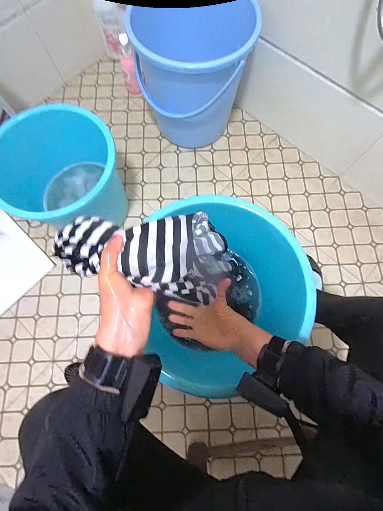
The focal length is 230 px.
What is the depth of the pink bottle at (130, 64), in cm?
92.9
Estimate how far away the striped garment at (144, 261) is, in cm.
34.9
